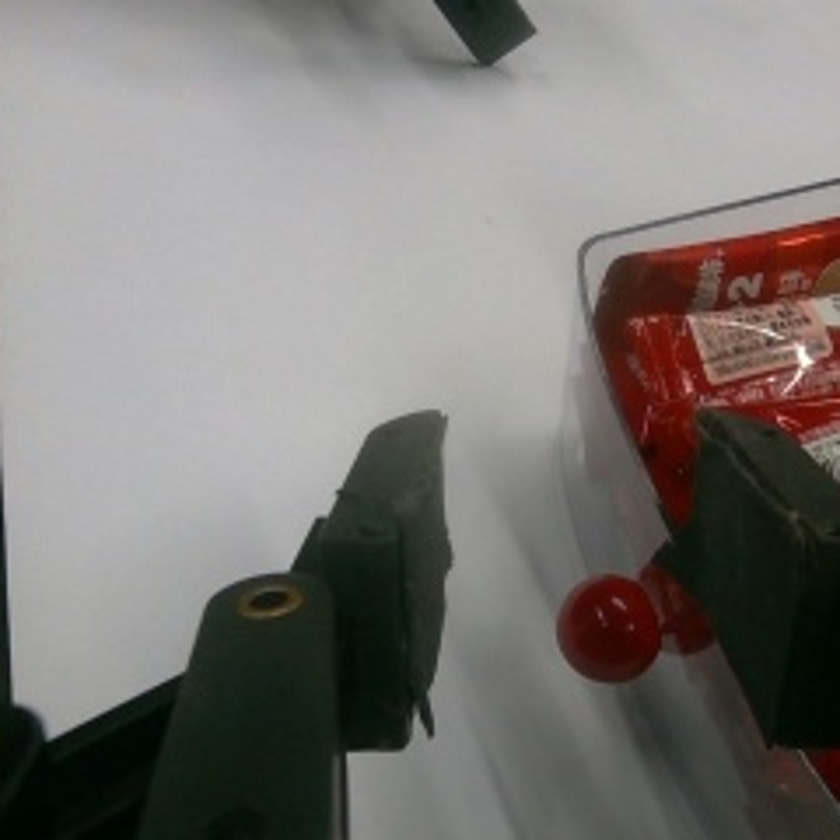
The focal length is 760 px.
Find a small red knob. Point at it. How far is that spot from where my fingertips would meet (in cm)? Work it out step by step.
Where the fingertips would meet: pixel (559, 464), depth: about 11.2 cm
Small red knob: pixel (607, 617), depth: about 9.8 cm
Ahead = object depth - fingertip depth = 9.8 - 11.2 = -1.4 cm
Right of the fingertips: about 0.5 cm
Down from the fingertips: about 1.9 cm
Distance = sqrt(ahead^2 + right^2 + down^2) = sqrt((-1.4)^2 + 0.5^2 + 1.9^2) = 2.4 cm
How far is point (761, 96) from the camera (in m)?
0.32
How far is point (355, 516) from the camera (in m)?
0.08
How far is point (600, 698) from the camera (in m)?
0.15
